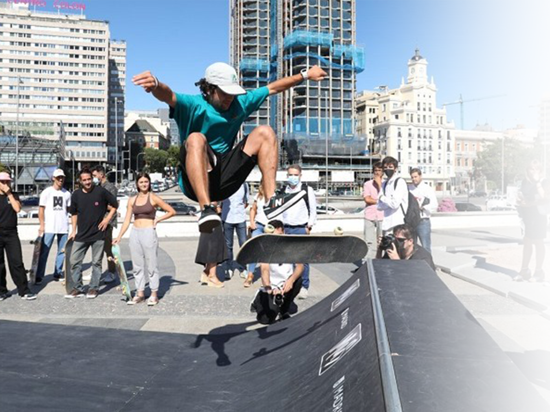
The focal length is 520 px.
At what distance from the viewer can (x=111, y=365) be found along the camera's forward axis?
3.93 m

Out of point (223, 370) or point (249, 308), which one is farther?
point (249, 308)

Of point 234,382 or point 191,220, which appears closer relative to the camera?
point 234,382

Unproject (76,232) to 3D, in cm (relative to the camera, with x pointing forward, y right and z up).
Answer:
(706, -276, -37)

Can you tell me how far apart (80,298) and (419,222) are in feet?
15.9

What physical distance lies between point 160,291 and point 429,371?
19.2 feet

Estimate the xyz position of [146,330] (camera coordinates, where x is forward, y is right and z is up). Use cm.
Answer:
(521, -131, -128)

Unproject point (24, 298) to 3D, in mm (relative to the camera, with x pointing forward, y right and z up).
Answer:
(7025, -3491, -1298)

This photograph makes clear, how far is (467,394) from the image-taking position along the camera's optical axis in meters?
2.08

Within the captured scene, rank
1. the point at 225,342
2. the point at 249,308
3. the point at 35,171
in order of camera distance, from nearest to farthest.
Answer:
the point at 225,342
the point at 249,308
the point at 35,171

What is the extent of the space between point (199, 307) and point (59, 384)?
3.12m

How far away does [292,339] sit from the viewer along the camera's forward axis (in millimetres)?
4144

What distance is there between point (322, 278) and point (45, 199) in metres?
4.66

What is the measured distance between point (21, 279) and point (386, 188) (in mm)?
5161

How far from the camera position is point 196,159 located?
11.6 feet

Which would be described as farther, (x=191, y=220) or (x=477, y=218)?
(x=477, y=218)

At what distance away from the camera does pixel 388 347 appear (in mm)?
2498

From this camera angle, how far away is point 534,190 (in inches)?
289

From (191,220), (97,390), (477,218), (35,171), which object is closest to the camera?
(97,390)

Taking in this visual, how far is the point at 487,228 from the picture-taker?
62.5 ft

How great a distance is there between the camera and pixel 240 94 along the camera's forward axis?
369cm

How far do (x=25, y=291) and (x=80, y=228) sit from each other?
1.22 meters

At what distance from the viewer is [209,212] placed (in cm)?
362
